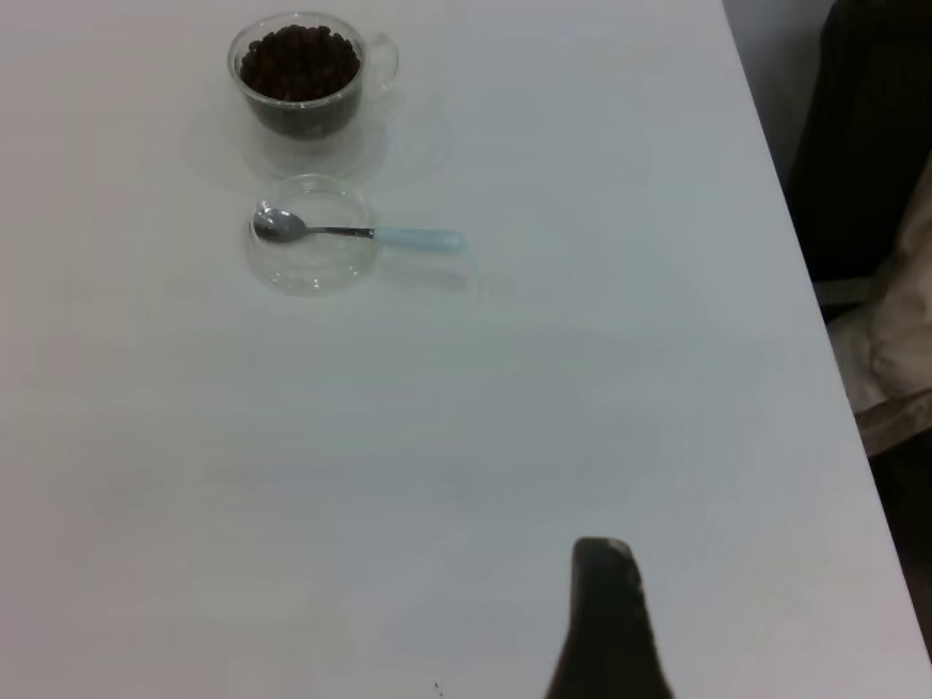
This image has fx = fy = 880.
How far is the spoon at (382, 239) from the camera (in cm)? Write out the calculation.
Actual size ≈ 13.4 cm
Edge pixels: (252, 219), (456, 251)
Size in pixels = √((456 − 252)² + (251 − 219)²) = 206 px
Distance = focal length × actual size ÷ size in pixels = 880 × 13.4 ÷ 206 = 57.2 cm
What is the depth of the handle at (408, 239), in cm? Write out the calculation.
Actual size ≈ 5.8 cm
Edge pixels: (374, 238), (463, 241)
Size in pixels = √((463 − 374)² + (241 − 238)²) = 89 px
Distance = focal length × actual size ÷ size in pixels = 880 × 5.8 ÷ 89 = 57.3 cm
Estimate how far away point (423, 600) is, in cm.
45.7
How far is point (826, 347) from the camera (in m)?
0.543
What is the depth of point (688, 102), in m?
0.646
